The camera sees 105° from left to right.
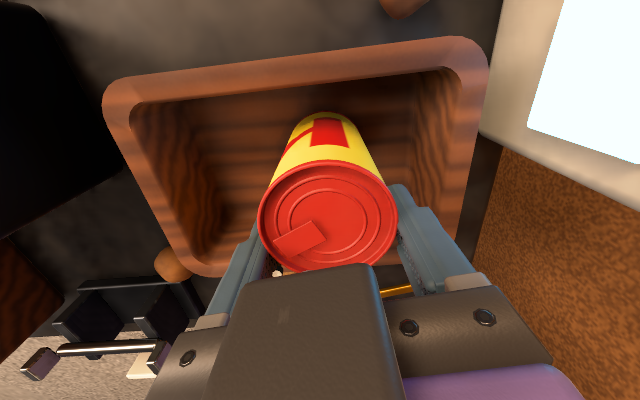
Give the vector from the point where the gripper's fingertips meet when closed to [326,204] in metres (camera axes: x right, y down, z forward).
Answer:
(-0.005, -0.009, -0.042)

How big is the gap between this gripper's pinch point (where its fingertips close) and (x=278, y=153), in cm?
11.2

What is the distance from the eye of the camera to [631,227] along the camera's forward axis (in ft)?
1.700

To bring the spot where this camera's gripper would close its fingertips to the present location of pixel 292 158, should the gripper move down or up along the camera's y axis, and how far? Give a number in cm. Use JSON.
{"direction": "up", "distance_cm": 3.1}

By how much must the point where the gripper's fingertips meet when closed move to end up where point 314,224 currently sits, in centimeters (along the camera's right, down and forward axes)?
(-1.1, 0.1, -3.9)

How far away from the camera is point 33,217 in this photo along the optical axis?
17.5 cm

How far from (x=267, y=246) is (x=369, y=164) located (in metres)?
0.065

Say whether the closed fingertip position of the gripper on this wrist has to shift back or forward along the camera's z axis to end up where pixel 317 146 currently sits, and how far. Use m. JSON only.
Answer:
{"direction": "back", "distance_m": 0.034}

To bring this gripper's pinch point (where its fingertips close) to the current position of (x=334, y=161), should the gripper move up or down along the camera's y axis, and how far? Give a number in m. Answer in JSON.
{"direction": "up", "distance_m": 0.027}

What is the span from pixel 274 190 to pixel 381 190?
0.160 ft

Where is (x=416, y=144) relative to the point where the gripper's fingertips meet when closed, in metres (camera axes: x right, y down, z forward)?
(0.081, -0.062, 0.068)

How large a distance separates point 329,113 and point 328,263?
125mm

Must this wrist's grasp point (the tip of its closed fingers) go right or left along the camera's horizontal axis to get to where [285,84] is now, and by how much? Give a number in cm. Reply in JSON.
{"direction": "left", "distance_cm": 2.8}

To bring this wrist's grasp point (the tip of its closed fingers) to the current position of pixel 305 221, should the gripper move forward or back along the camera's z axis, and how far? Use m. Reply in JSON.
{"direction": "back", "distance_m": 0.037}

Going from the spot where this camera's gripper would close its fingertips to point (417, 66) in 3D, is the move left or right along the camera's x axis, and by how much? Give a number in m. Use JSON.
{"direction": "right", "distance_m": 0.047}

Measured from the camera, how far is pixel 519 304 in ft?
2.856

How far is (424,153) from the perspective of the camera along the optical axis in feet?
0.682

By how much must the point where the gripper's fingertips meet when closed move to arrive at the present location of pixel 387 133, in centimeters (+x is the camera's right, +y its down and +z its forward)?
(5.5, -7.3, 7.3)

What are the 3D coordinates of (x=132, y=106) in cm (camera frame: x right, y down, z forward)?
(-11.6, -5.8, 15.1)

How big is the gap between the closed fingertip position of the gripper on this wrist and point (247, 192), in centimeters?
13.7
